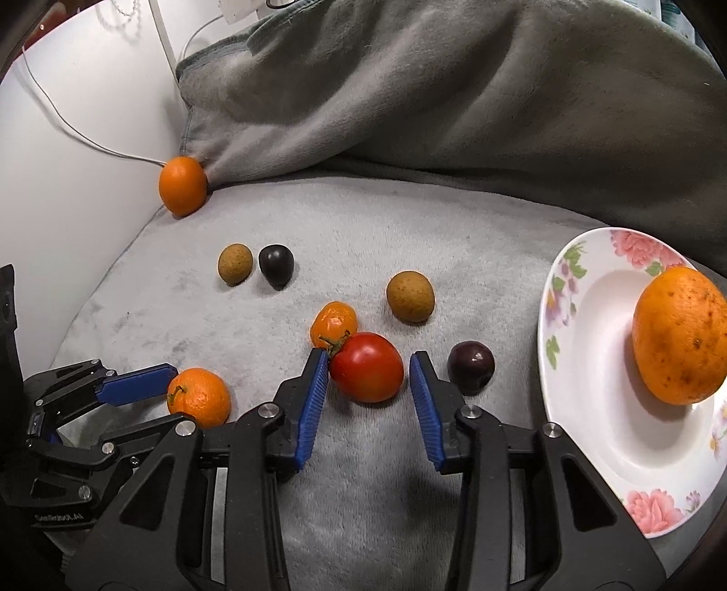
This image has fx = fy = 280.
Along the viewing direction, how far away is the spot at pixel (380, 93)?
17.3 cm
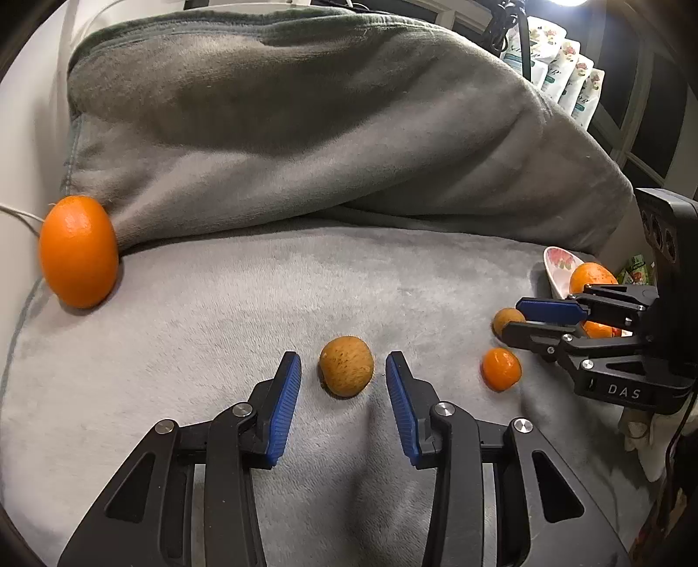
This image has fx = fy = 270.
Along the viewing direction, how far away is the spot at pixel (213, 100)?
13.4 cm
